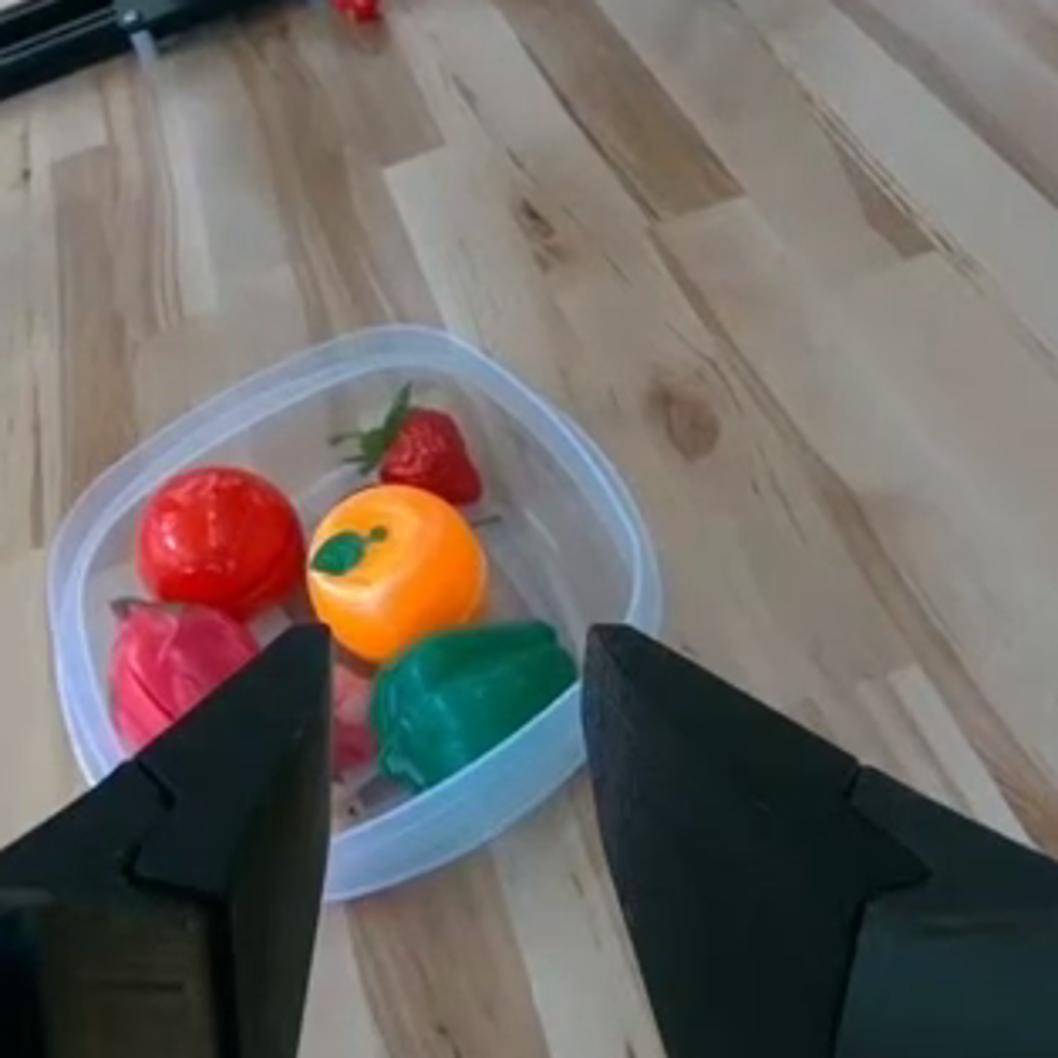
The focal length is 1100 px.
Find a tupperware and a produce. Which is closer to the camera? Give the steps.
Tupperware: at (591, 534), depth ~ 35.6 cm
Produce: at (395, 564), depth ~ 29.3 cm
Depths: 29.3 < 35.6
Answer: produce
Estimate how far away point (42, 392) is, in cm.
47.8
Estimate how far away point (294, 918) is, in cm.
8.3
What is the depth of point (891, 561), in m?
0.324
